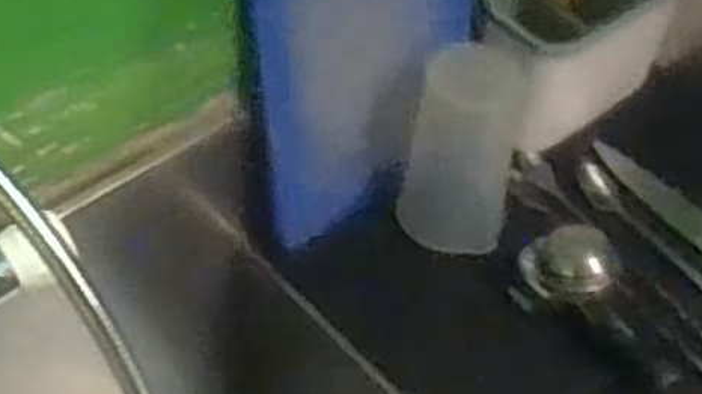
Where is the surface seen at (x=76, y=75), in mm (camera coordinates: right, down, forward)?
(-183, -81, 690)

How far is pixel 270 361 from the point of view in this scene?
1.025m

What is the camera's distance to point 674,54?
40.18 inches

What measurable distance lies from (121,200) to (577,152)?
431mm

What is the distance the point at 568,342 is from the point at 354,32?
303 millimetres

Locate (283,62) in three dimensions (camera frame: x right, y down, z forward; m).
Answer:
(-0.051, -0.102, 0.798)

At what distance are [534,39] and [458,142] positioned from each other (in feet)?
0.574

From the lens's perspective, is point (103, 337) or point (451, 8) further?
point (451, 8)

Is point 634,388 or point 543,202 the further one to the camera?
point 543,202

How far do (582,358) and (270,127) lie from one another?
31.2 cm

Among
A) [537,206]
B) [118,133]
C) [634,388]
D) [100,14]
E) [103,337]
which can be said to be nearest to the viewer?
[103,337]

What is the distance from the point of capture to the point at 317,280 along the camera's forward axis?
88.6cm

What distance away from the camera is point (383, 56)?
870 mm

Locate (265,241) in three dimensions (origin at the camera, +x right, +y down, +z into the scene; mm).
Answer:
(-73, 38, 891)

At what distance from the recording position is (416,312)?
34.47 inches

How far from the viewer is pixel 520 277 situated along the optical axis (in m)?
0.871

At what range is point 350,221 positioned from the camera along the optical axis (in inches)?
35.94

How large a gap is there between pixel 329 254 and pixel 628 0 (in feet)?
1.258

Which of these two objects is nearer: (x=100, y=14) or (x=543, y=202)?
(x=100, y=14)

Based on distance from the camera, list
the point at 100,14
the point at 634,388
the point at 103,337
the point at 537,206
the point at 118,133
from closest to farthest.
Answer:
1. the point at 103,337
2. the point at 100,14
3. the point at 118,133
4. the point at 634,388
5. the point at 537,206

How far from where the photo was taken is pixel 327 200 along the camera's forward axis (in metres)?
0.903

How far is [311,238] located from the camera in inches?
35.45

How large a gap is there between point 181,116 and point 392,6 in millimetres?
196
